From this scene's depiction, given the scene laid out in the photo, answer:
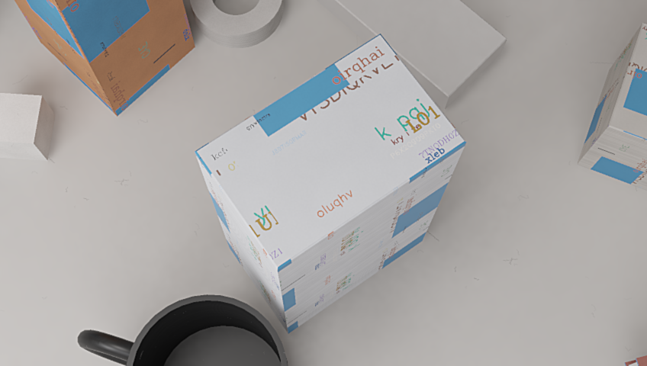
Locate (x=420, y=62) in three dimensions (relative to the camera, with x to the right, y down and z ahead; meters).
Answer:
(0.060, -0.074, 0.574)

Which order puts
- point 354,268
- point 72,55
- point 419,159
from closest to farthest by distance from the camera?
point 419,159
point 354,268
point 72,55

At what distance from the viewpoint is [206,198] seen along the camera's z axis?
568 mm

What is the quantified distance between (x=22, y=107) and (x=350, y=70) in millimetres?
241

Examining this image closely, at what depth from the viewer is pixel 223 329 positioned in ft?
1.770

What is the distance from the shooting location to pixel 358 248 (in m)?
0.451

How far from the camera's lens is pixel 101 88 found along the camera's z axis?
0.544m

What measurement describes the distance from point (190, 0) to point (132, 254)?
0.541ft

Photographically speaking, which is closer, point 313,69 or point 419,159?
point 419,159

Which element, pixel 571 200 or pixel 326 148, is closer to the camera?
pixel 326 148

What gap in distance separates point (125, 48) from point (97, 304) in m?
0.151

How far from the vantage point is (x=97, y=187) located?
0.570 m

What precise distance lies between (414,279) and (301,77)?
14.8 cm

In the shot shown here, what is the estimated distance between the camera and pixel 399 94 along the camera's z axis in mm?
403

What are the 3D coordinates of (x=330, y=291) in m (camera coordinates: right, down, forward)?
(0.004, 0.060, 0.508)

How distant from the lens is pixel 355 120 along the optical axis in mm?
399

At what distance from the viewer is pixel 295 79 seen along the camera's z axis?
0.593m
